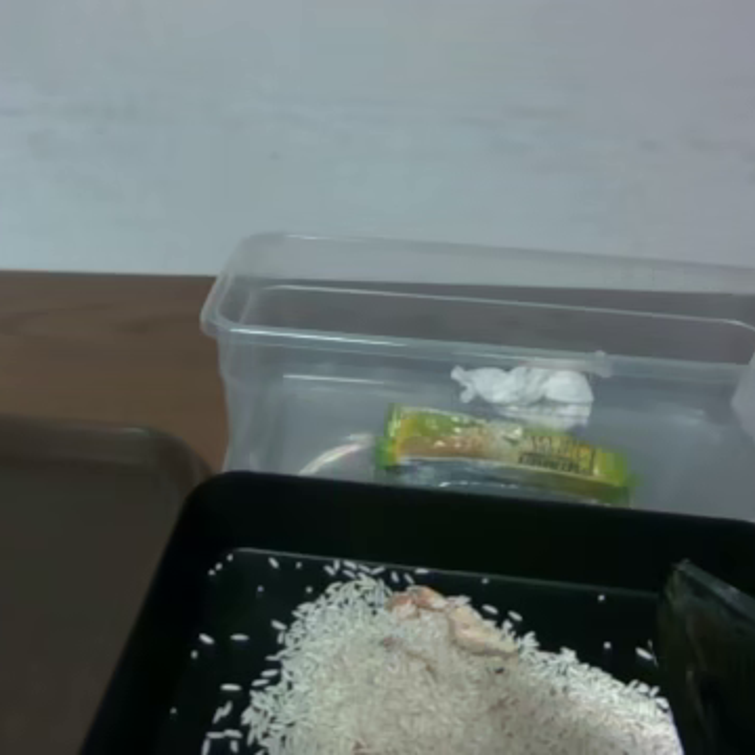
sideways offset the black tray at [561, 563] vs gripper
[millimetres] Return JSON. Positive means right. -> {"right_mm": 113}
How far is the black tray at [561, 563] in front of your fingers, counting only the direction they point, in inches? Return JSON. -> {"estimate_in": 6.9}
